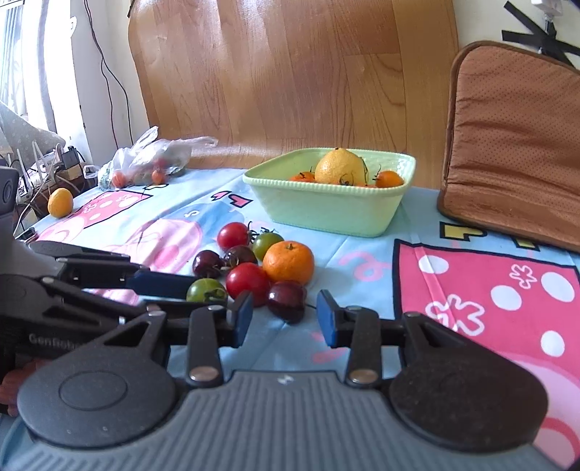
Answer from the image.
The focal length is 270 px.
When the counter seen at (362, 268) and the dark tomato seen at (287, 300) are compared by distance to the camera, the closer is the dark tomato.
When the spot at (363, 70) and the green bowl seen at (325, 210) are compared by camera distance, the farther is the spot at (363, 70).
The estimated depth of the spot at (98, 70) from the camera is 58.2 cm.
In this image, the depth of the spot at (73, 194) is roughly 61.0 cm.
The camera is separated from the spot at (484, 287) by 15.9 cm.
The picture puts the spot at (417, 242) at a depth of 22.6 cm.
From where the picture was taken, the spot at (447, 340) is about 6.6 cm away.
